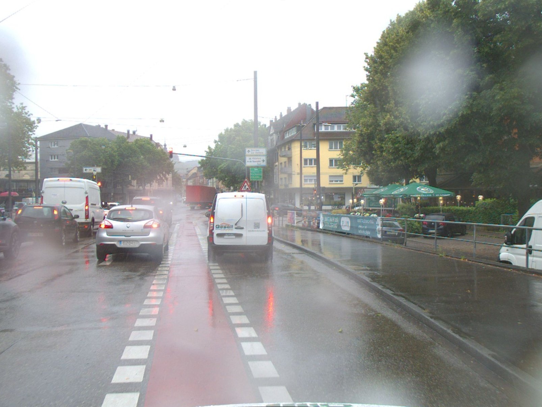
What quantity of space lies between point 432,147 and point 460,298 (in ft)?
57.1

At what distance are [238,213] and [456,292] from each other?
6.47 m

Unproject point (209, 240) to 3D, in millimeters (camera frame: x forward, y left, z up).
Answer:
(13518, 1522, -873)

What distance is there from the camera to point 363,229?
20886 millimetres

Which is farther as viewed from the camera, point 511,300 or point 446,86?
point 446,86

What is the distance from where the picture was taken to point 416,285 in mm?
9388

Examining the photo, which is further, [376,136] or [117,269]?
[376,136]

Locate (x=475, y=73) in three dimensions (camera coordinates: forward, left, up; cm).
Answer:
(2089, -787, 478)

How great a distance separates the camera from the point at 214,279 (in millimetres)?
11126

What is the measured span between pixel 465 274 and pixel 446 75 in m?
14.3

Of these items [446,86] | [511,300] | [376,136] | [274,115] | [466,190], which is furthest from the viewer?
[466,190]

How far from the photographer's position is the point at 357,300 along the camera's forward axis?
341 inches

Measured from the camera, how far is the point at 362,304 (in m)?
8.40

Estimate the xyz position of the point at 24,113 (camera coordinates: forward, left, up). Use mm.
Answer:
(75554, 33854, 11783)

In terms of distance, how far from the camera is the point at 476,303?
7.66m

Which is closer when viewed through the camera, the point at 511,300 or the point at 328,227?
the point at 511,300

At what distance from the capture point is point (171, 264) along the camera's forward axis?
44.9 ft

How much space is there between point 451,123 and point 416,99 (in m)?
4.14

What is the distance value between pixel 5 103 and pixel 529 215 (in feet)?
244

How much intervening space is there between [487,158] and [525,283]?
1222cm

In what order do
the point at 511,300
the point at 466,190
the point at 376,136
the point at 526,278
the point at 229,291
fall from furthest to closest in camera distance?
the point at 466,190 → the point at 376,136 → the point at 229,291 → the point at 526,278 → the point at 511,300

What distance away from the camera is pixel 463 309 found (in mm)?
7272

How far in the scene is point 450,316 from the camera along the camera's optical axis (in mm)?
6897
